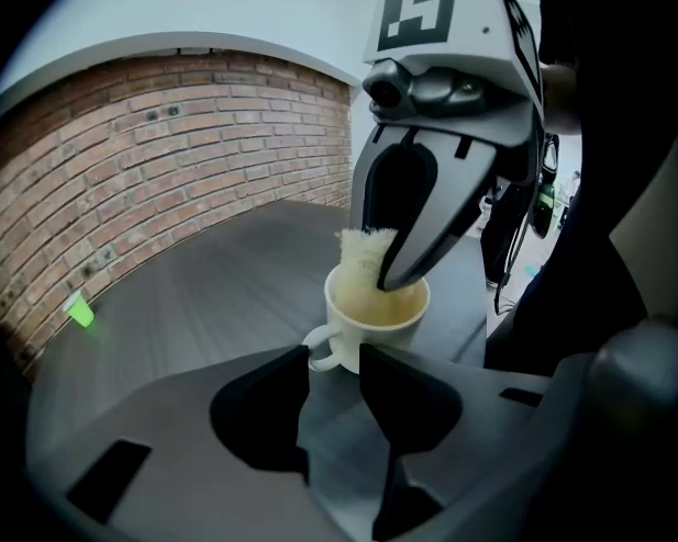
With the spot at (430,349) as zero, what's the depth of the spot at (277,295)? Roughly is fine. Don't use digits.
Eight centimetres.
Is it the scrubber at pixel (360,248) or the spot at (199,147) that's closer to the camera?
The scrubber at pixel (360,248).
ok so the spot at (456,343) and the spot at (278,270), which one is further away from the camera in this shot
The spot at (278,270).
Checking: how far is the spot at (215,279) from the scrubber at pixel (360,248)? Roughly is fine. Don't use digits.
Thirty-three centimetres.
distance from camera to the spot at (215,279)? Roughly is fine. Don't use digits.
Thirty centimetres.
